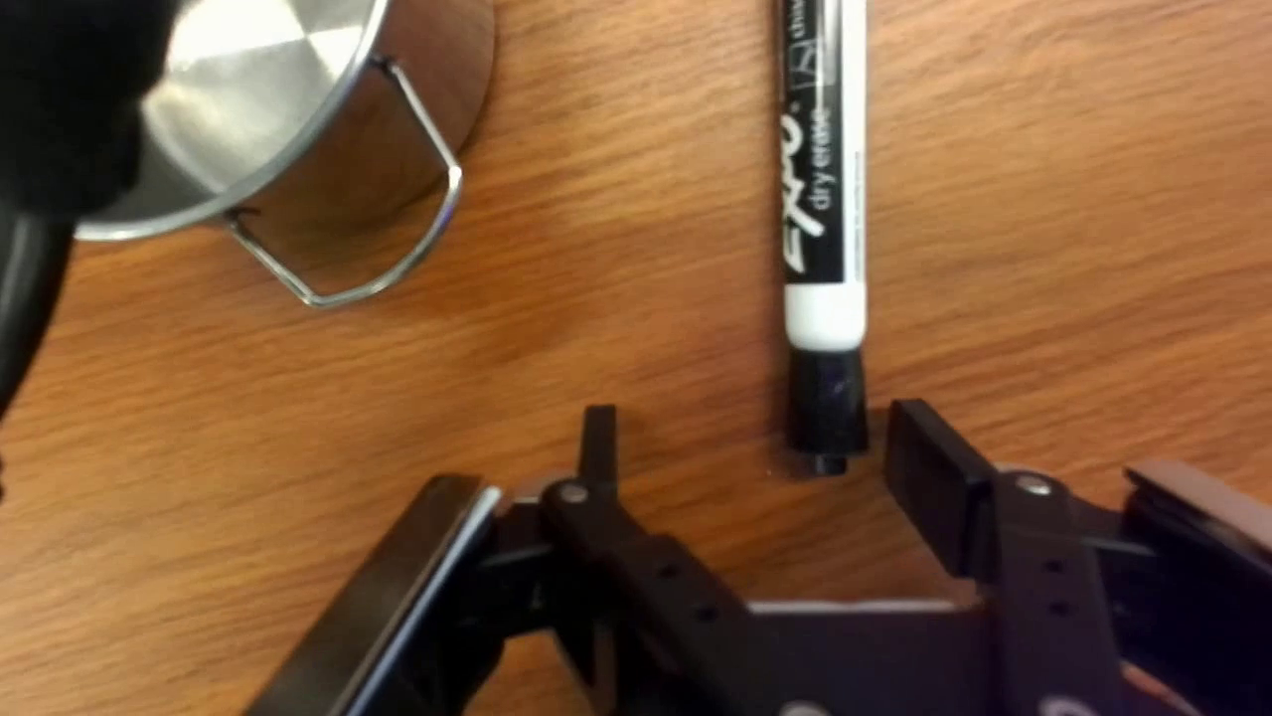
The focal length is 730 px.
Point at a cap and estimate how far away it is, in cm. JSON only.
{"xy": [828, 431], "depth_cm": 17.0}
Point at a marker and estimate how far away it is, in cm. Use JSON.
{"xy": [828, 299], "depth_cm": 16.5}
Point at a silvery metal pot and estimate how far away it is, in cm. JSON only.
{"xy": [306, 76], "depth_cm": 17.1}
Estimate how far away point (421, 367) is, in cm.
18.4
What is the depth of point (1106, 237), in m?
0.172
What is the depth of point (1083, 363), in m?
0.177
